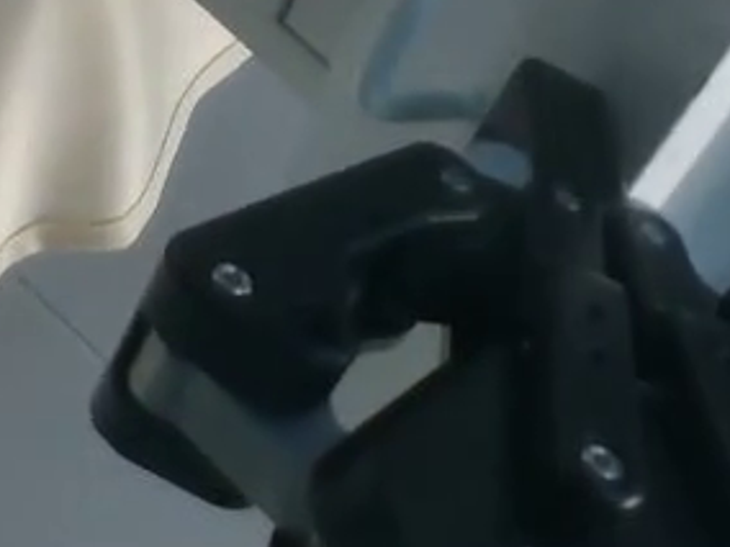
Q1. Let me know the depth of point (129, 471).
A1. The camera is 131.1 centimeters from point (129, 471).

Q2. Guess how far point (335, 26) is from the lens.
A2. Depth: 50.4 centimeters.

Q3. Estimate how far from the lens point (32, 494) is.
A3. Looks like 130.5 centimeters.

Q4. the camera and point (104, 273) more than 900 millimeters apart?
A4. yes

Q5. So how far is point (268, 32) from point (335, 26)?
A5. That's roughly 2.8 centimeters.

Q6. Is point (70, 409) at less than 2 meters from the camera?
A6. yes

